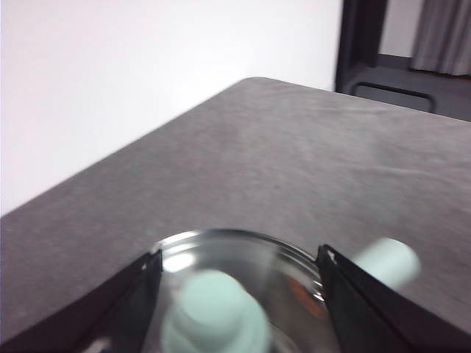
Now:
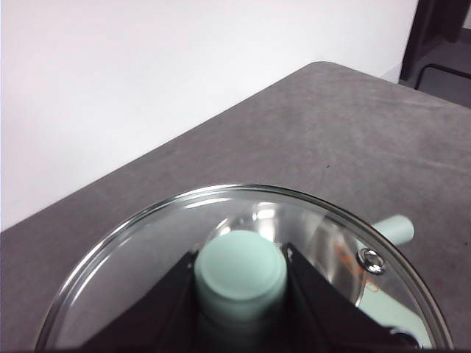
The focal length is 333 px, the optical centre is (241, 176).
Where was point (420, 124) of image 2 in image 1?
[370, 130]
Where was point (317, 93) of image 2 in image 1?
[253, 108]
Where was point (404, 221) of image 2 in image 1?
[398, 247]
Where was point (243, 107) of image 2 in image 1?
[167, 129]
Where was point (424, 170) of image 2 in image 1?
[387, 179]
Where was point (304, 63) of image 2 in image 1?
[234, 79]
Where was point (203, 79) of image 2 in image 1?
[108, 95]
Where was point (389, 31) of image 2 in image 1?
[318, 48]
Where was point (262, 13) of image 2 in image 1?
[176, 18]
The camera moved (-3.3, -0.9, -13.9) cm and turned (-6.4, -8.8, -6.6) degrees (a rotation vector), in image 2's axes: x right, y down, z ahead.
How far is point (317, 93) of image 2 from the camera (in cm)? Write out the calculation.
In image 1: (253, 108)
Lens distortion: small
Corrected for the turn = (253, 108) rotated by (6.4, 8.8, 6.6) degrees = (316, 71)
Disparity in y = 71 - 93 = -22 px
Pixels from centre = 71 - 176 = -105 px
Depth = (focal length × move down - pixels from centre × move ahead) / disparity = (333 × (-0.9) - (-105) × (-13.9)) / (-22) = (-299.7 - 1459.5) / (-22) = -1759.2 / (-22) = 80.0 cm
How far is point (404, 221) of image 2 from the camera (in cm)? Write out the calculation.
In image 1: (398, 247)
Lens distortion: small
Corrected for the turn = (398, 247) rotated by (6.4, 8.8, 6.6) degrees = (453, 235)
Disparity in x = 453 - 404 = 49 px
Pixels from centre = 453 - 241 = 212 px
Depth = (focal length × move right - pixels from centre × move ahead) / disparity = (333 × (-3.3) - 212 × (-13.9)) / 49 = (-1098.9 - (-2946.8)) / 49 = 1847.9 / 49 = 37.7 cm
